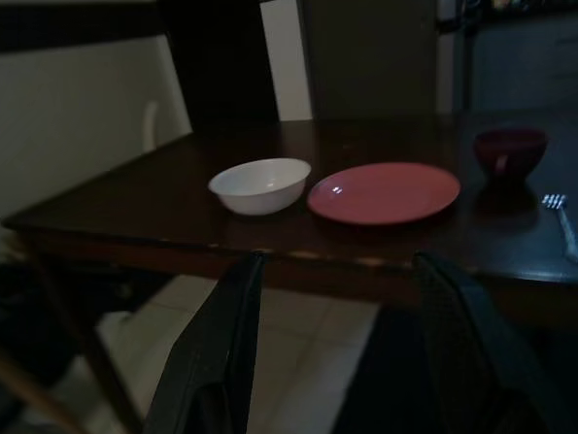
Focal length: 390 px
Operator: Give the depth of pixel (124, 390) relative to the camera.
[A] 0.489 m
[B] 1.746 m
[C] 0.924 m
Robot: [C]
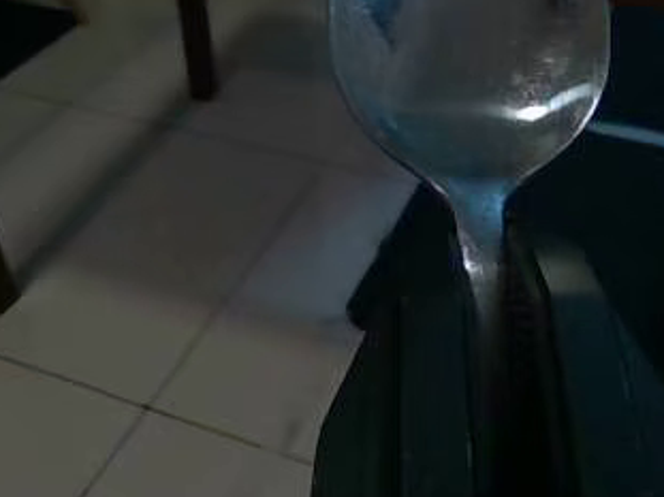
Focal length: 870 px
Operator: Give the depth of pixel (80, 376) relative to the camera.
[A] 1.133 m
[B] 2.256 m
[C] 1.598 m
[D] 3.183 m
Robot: [A]
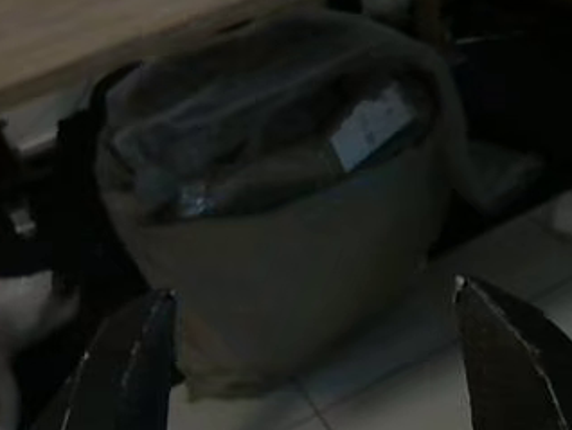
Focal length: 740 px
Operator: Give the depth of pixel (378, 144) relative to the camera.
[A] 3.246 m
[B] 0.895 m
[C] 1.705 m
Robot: [B]
